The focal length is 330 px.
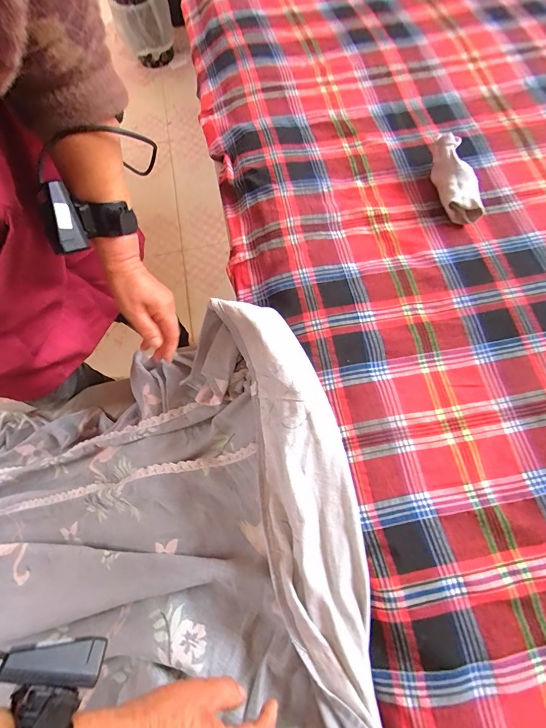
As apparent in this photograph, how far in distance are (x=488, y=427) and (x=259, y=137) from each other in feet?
1.898

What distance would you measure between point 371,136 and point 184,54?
4.685 feet

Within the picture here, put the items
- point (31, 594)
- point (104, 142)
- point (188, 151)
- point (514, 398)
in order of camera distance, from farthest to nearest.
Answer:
1. point (188, 151)
2. point (31, 594)
3. point (514, 398)
4. point (104, 142)

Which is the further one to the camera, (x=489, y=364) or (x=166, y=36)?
(x=166, y=36)

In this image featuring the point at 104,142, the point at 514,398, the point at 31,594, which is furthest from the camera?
the point at 31,594

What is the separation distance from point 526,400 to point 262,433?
1.124 ft

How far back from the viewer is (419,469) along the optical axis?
40.0 centimetres

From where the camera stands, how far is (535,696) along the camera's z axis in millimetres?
319

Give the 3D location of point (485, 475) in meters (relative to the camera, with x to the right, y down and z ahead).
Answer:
(0.257, 0.135, 0.398)

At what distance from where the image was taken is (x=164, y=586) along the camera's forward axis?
1.394ft

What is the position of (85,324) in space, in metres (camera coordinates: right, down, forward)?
(-0.345, -0.072, 0.605)

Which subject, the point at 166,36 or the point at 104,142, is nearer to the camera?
the point at 104,142

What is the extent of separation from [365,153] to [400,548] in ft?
2.017

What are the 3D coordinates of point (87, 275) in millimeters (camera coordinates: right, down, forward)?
(-319, -153, 566)

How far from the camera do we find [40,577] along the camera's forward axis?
22.72 inches

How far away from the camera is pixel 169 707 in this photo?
0.267 metres

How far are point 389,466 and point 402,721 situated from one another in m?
0.239

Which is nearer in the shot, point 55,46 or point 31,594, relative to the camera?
point 55,46

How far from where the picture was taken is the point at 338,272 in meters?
0.492

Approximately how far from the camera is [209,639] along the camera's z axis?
0.383 m

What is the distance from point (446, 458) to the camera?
0.403 metres

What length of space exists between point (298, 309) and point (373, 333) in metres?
0.111

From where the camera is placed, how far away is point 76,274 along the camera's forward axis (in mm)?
557
